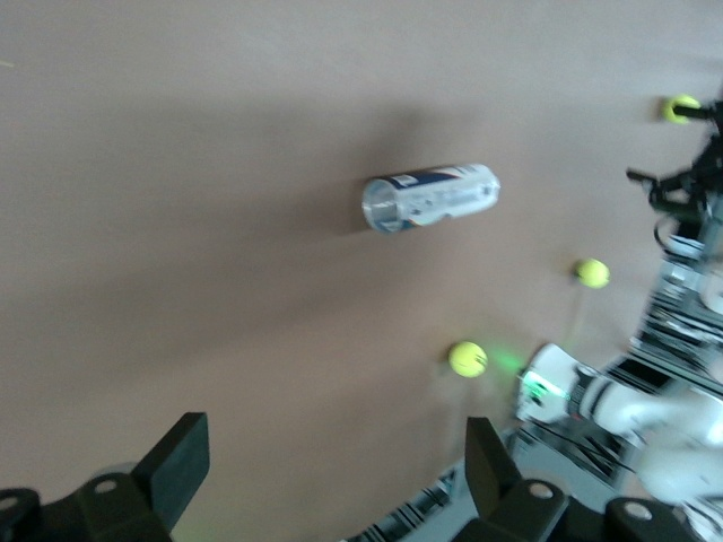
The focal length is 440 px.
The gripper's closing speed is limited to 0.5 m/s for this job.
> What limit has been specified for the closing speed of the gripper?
The closing speed of the gripper is limited to 0.5 m/s.
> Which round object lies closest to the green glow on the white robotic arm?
A yellow-green ball
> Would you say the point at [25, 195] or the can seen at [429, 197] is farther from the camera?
the can seen at [429, 197]
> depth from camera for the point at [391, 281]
0.702 meters
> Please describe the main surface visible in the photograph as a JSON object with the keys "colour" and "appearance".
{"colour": "greyish beige", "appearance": "plain and smooth"}
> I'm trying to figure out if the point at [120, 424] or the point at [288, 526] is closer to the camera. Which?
the point at [120, 424]
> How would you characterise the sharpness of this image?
Slightly soft and blurry
